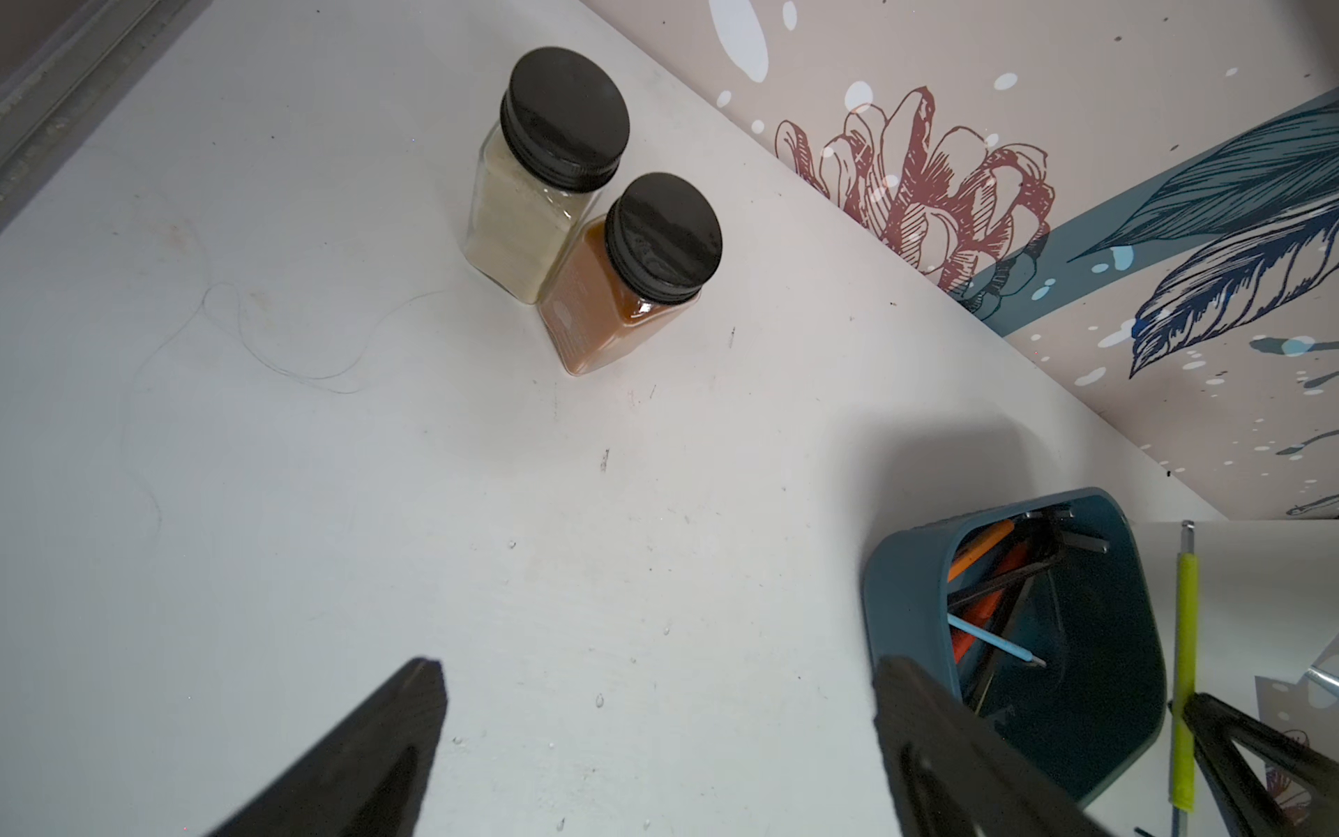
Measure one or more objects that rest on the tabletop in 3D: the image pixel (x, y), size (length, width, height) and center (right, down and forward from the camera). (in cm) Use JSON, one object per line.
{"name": "spice jar with black lid", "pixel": [561, 134], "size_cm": [4.4, 4.1, 10.5], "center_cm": [-5.8, -8.6, 20.1]}
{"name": "spice jar with black lid", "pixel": [632, 270], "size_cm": [4.4, 4.3, 10.6], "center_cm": [-2.5, -5.0, 21.1]}

